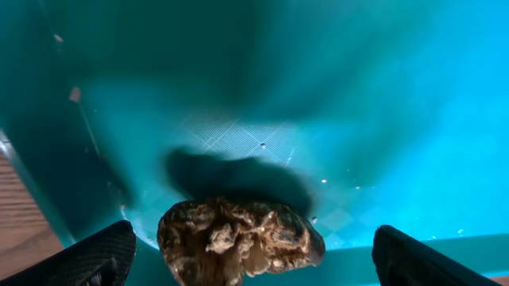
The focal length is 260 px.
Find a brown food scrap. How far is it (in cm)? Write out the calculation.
Pixel: (238, 237)
Opposite edges: (157, 241), (323, 241)
Size in pixels = 323 - 157 = 166 px
Actual size ≈ 5.9 cm
Distance = focal length * actual size / size in pixels = 260 * 5.9 / 166 = 9.2 cm
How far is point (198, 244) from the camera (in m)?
0.081
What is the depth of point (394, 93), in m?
0.086
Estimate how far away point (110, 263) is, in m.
0.080
